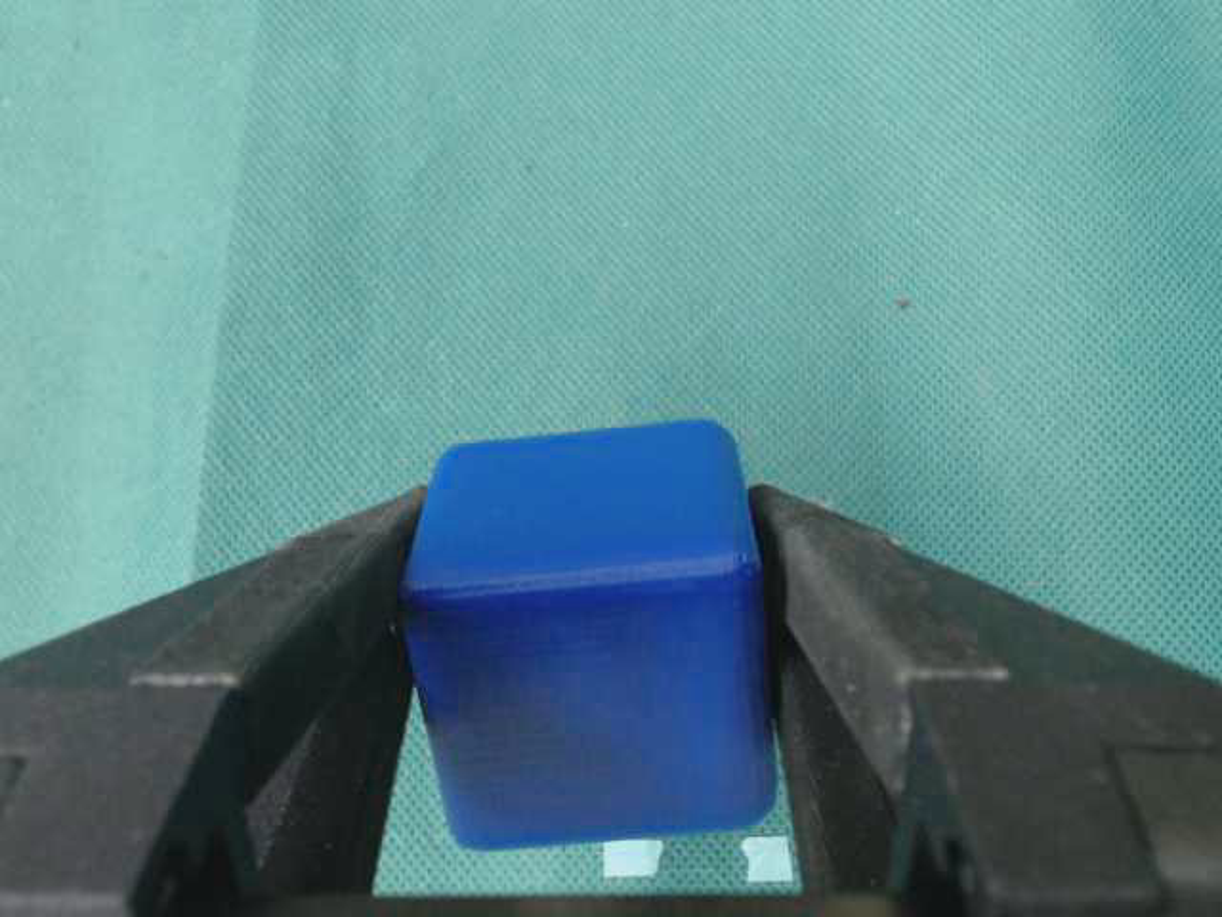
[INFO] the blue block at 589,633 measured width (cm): 4
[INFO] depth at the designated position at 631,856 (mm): 195
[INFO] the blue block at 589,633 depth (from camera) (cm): 13
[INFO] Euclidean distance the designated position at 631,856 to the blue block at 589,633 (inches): 3
